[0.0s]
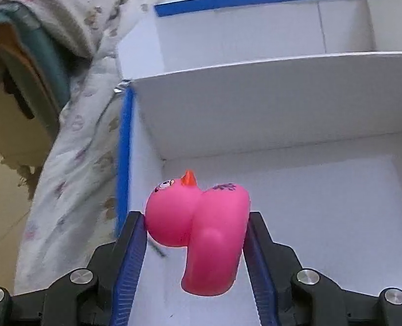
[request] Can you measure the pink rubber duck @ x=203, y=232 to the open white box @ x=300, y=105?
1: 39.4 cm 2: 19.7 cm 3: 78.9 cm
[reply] 2: 19.7 cm
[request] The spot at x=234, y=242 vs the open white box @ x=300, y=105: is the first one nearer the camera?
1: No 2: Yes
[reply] 2: Yes
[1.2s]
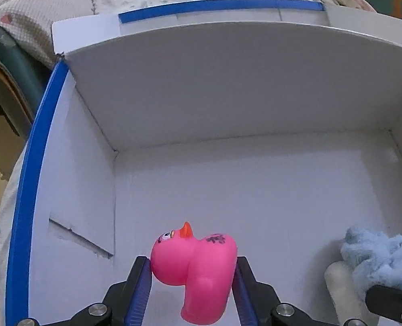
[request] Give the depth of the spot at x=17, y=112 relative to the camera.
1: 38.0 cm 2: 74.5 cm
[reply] 1: 38.0 cm
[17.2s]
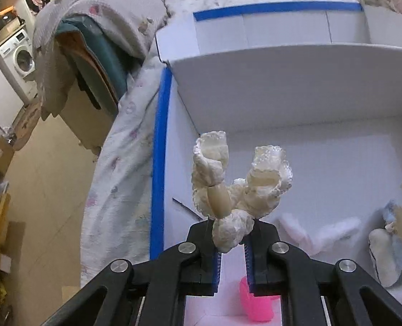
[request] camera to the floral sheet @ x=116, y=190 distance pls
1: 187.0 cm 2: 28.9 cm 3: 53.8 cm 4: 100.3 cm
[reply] 2: 28.9 cm
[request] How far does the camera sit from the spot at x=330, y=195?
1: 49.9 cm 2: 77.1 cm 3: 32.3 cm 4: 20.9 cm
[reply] 4: 20.9 cm
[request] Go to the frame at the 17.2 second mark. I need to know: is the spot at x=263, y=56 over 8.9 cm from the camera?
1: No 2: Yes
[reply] 2: Yes
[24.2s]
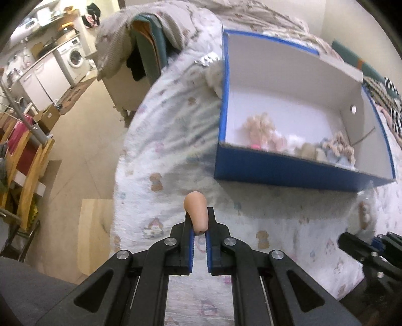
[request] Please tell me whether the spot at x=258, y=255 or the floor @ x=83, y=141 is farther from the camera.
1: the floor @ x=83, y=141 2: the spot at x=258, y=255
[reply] 1: the floor @ x=83, y=141
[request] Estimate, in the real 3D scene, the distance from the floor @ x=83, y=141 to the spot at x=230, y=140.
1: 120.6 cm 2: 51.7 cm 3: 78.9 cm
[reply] 1: 120.6 cm
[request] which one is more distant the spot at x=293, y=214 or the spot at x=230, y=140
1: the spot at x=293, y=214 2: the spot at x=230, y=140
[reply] 2: the spot at x=230, y=140
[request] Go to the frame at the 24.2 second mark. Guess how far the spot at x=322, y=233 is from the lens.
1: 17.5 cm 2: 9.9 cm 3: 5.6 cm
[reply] 1: 17.5 cm
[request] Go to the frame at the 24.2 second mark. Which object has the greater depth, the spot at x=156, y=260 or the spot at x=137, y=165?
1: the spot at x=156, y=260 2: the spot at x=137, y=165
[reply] 2: the spot at x=137, y=165
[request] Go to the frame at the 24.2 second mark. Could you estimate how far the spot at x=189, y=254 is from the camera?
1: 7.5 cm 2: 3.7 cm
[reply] 1: 7.5 cm
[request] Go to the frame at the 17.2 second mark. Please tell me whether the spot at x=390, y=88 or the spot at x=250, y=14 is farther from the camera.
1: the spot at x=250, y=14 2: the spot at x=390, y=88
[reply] 1: the spot at x=250, y=14
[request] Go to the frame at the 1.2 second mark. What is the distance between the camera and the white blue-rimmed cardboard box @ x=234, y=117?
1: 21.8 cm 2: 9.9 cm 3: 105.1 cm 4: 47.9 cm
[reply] 1: 21.8 cm
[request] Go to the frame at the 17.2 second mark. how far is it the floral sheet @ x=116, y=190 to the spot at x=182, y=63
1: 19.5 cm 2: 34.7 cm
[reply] 1: 19.5 cm
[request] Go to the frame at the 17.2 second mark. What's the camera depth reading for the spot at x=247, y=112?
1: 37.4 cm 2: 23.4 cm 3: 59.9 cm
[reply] 2: 23.4 cm
